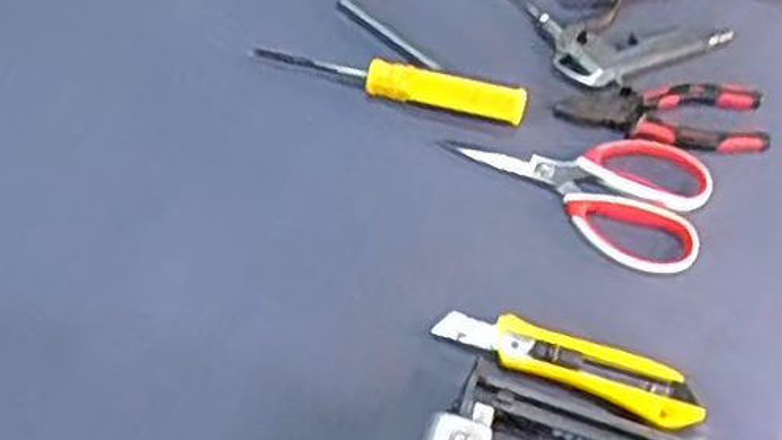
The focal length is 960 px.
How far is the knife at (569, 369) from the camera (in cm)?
62.8
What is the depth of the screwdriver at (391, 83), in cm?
68.8
